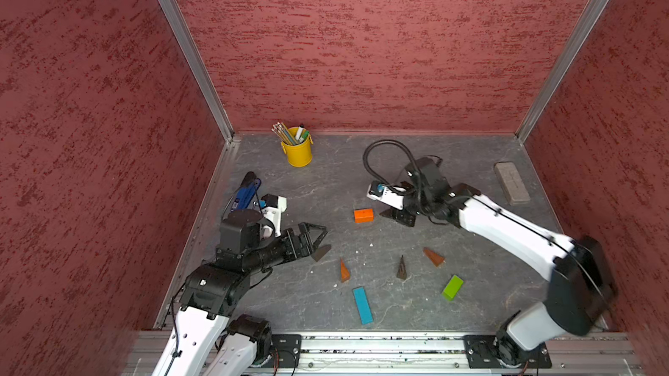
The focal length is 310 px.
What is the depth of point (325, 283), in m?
0.86
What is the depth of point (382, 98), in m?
1.12
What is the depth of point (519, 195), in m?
1.02
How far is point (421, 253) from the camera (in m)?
0.92
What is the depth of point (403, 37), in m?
0.94
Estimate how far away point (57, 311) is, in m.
0.57
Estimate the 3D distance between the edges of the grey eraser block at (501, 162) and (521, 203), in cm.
16.4
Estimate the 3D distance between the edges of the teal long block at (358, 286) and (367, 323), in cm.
9.2
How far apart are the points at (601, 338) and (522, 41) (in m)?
0.86
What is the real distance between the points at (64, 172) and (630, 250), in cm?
126.3
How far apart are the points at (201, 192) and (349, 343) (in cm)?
71.6
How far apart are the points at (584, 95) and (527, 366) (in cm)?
77.4
